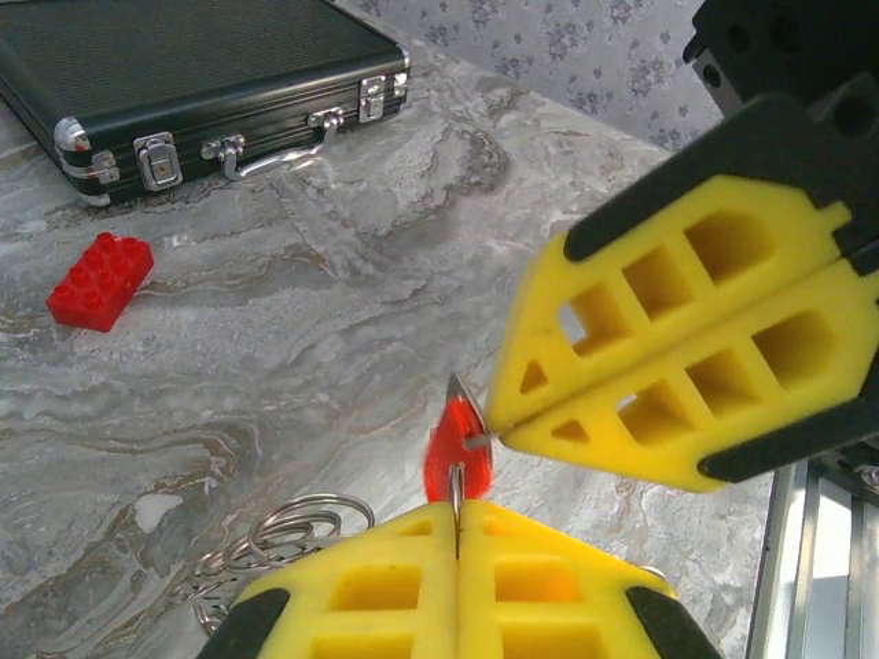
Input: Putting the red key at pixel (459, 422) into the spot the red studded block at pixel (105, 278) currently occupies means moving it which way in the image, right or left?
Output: left
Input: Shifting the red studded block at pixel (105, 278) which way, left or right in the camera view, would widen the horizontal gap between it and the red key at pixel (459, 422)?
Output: left
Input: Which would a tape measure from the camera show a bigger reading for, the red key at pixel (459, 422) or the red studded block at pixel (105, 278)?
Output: the red studded block
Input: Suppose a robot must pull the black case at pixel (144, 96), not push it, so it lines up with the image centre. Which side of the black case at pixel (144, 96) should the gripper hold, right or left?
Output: right
